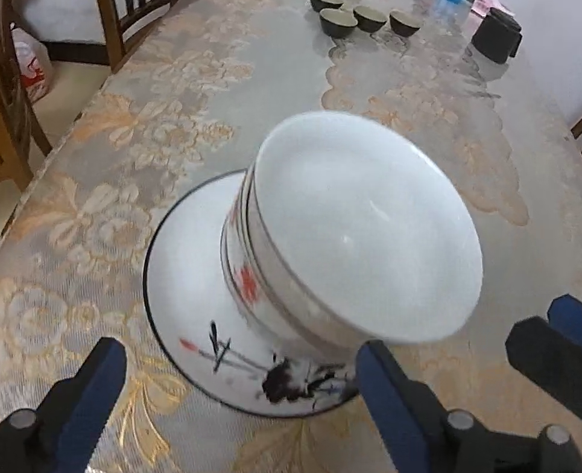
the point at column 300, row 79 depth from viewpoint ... 0.44 metres
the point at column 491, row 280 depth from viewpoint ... 0.35 metres
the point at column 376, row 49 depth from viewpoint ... 0.54 metres
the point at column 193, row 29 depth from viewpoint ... 0.46 metres
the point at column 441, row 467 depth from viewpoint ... 0.06 metres
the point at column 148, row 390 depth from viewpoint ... 0.23 metres
